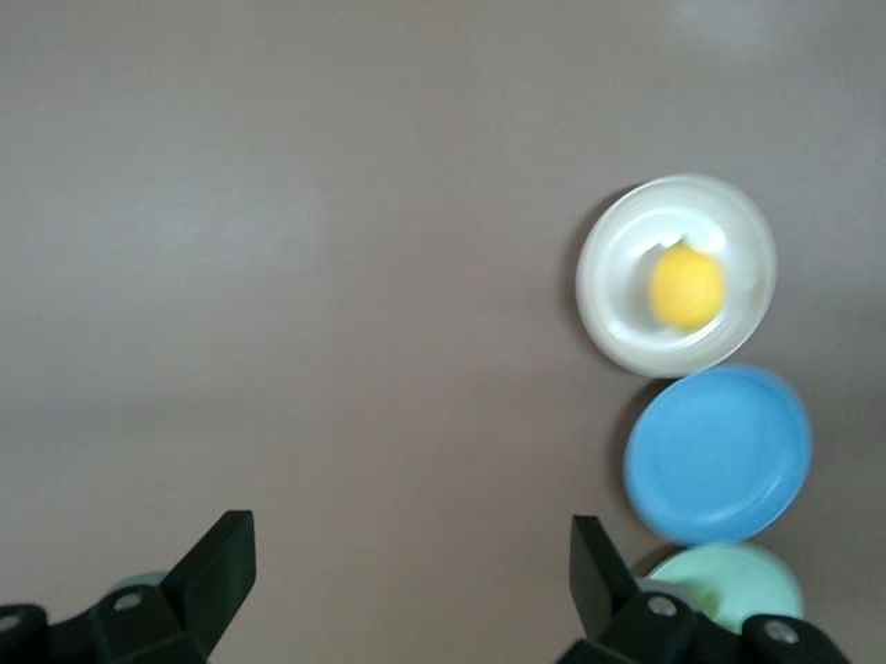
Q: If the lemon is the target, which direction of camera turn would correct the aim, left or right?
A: right
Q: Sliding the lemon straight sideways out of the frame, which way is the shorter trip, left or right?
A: right
